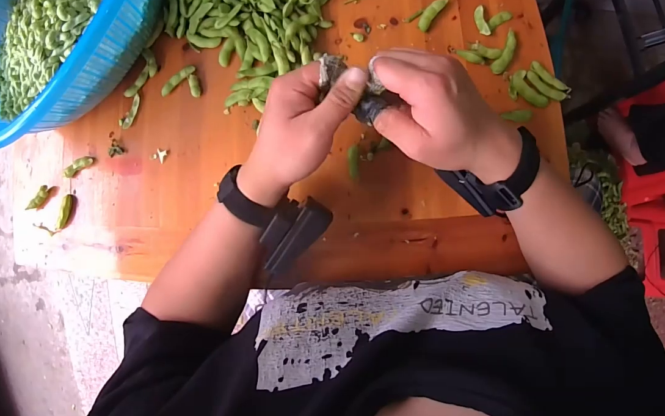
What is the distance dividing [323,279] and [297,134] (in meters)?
0.17

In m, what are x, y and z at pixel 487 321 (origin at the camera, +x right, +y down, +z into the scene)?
(0.117, 0.089, 0.258)

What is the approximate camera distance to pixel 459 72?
25.5 centimetres

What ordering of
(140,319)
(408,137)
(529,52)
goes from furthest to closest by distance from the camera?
1. (529,52)
2. (140,319)
3. (408,137)

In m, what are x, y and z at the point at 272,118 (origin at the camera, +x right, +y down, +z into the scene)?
(-0.045, -0.066, 0.271)

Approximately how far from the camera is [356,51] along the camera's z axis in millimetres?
391

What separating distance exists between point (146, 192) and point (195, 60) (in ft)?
0.57

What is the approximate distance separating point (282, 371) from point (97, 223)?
0.34 meters

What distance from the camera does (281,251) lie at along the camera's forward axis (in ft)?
1.03

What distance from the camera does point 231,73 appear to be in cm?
40.6

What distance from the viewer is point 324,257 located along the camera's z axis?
392 mm

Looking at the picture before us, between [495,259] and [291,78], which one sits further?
[495,259]

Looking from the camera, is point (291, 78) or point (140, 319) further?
point (140, 319)

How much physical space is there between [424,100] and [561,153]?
234 mm

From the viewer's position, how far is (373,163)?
38.9cm

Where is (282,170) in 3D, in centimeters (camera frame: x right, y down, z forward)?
(-3.8, -2.8, 28.0)

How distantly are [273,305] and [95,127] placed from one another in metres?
0.35

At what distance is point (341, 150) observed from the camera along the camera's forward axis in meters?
0.39

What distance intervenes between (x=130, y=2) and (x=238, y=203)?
9.81 inches

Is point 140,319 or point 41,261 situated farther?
point 41,261

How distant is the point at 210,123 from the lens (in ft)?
1.34

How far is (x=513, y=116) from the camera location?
0.37 metres

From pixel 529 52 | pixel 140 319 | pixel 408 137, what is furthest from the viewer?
pixel 529 52
